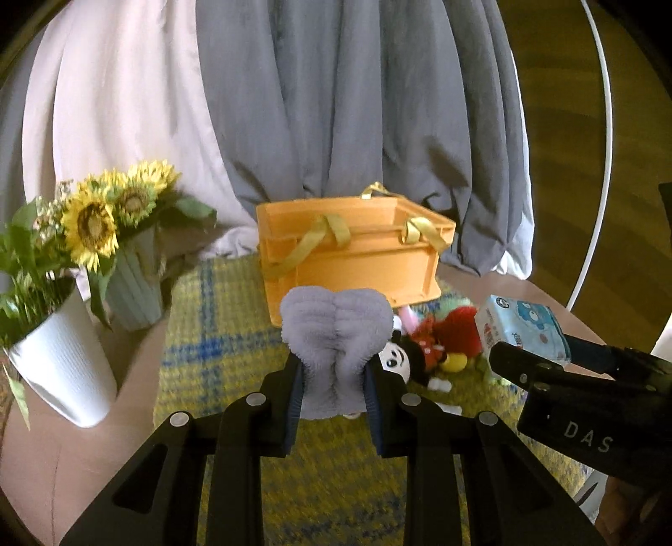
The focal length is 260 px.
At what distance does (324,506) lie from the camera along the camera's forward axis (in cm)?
15.9

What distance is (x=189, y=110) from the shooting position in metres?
0.365

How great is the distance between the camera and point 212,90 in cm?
34.8

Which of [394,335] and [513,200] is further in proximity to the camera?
[513,200]

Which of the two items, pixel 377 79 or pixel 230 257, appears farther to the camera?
pixel 230 257

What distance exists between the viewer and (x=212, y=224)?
47.1 centimetres

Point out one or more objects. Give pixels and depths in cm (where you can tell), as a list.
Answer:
- mouse plush (403, 357): 26.4 cm
- fluffy lavender scrunchie (335, 332): 11.2 cm
- orange crate (353, 252): 32.8 cm
- red pom-pom (460, 326): 29.0 cm
- white curved tube (609, 127)
- white pot (63, 370)

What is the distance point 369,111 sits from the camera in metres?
0.408

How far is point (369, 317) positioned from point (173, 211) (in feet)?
1.373

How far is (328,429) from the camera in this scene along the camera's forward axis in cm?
23.2

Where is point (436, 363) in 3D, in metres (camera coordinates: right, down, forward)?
(0.122, 0.092, 0.280)

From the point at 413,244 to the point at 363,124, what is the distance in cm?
26.4

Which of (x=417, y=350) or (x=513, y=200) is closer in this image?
(x=417, y=350)

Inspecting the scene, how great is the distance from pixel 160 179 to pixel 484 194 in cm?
62.1

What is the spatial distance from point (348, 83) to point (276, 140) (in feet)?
0.577

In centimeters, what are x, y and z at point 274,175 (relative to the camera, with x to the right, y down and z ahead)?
(-11.2, -21.1, 45.7)

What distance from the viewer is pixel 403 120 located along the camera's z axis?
0.455 metres

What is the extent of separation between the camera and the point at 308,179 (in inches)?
19.42
